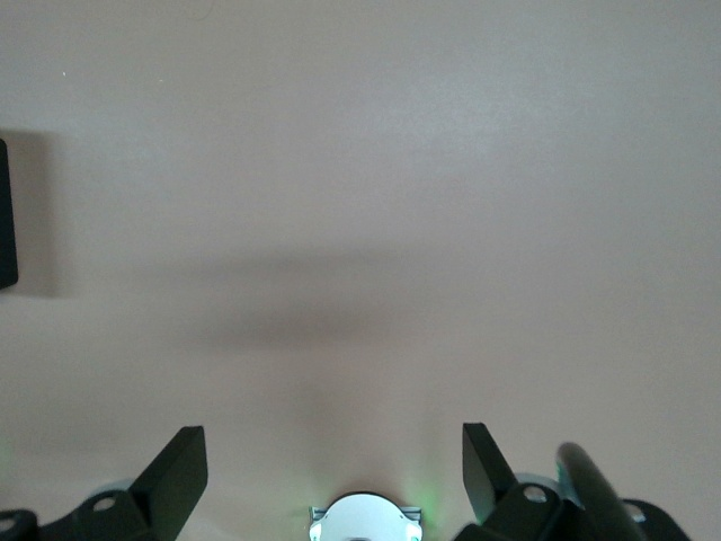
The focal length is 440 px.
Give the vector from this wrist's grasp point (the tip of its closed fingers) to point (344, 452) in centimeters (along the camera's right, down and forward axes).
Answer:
(-2.1, 23.9, 55.6)

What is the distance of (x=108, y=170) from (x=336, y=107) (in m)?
0.353

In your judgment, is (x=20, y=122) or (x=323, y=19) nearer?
(x=323, y=19)

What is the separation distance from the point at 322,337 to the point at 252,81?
15.11 inches

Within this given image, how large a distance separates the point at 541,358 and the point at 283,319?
1.305ft

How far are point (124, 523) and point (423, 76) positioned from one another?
59.8cm

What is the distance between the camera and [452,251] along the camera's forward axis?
63.2cm

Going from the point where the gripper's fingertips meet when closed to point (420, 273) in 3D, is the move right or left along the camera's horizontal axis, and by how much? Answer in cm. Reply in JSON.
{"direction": "right", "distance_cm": 9.5}

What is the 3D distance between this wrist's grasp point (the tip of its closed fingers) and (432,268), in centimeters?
49.4

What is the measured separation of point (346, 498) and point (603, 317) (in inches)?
19.62

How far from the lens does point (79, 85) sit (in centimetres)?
62.0

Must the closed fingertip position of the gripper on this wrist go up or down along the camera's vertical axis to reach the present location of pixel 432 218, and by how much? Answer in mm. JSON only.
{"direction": "up", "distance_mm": 137}

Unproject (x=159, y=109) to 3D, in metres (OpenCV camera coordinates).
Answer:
(-0.292, -0.232, 0.619)

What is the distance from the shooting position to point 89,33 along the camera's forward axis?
1.979 feet

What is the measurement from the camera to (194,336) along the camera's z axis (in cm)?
69.4

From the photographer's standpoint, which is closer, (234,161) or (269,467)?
(234,161)

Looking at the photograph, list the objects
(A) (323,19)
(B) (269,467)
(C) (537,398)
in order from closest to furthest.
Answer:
(A) (323,19) < (C) (537,398) < (B) (269,467)

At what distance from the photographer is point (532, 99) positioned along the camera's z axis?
57.9 centimetres

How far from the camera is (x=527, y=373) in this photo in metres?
0.664

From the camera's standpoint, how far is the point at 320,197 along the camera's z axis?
0.630 m

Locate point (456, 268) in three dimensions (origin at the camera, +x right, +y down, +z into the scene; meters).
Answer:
(0.136, -0.005, 0.637)

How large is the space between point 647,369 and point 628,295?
121 mm

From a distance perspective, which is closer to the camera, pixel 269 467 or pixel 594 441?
pixel 594 441

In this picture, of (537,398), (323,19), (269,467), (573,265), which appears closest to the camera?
(323,19)

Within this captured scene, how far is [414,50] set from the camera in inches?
22.72

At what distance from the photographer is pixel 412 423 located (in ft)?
2.289

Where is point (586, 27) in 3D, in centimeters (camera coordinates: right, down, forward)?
(28.7, -31.5, 55.5)
